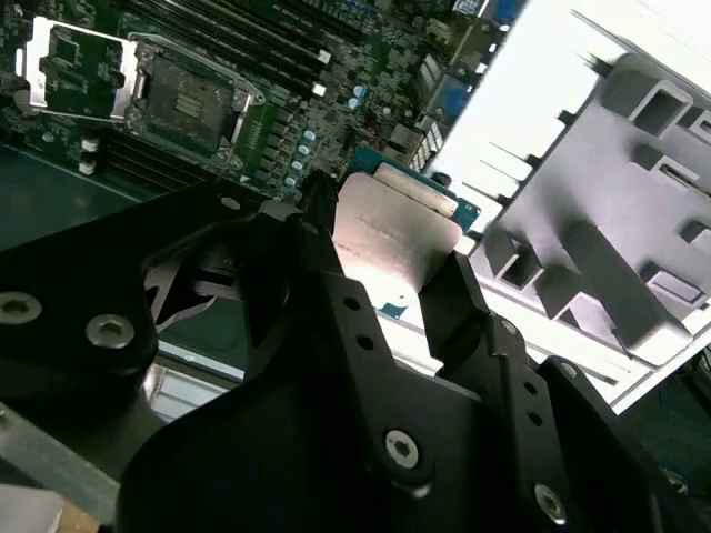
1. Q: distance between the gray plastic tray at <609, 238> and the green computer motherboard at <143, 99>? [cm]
roughly 39.7 cm
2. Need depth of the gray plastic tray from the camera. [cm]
roughly 38.1 cm
